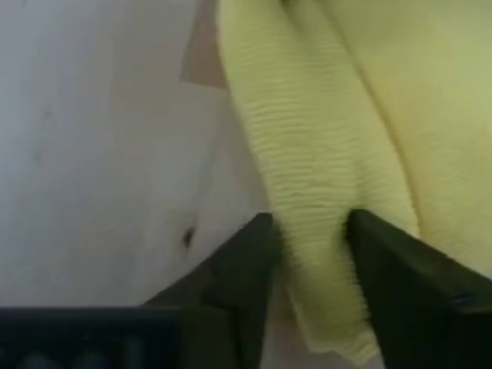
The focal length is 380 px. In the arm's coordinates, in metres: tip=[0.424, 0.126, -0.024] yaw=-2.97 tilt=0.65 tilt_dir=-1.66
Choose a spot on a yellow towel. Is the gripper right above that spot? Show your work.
Yellow towel: pixel (406, 123)
Where the gripper would land: (310, 224)
Offset right in the image ≈ 0.027 m
Offset up in the image ≈ 0.030 m
Image right, in the arm's axes = (cos(yaw), sin(yaw)) = (cos(-2.97), sin(-2.97)) = (-0.985, -0.171)
Image up, in the arm's axes = (-sin(yaw), cos(yaw)) = (0.171, -0.985)
Move = offset right * image right + offset up * image up = 0.027 * (-0.985, -0.171) + 0.030 * (0.171, -0.985) = (-0.021, -0.034) m
Target = tip + move = (0.424, 0.126) + (-0.021, -0.034) = (0.403, 0.092) m
Distance to move = sqrt((-0.021)^2 + (-0.034)^2) = 0.040 m
Lined up (within 0.02 m)? 0.040 >= 0.02, so no
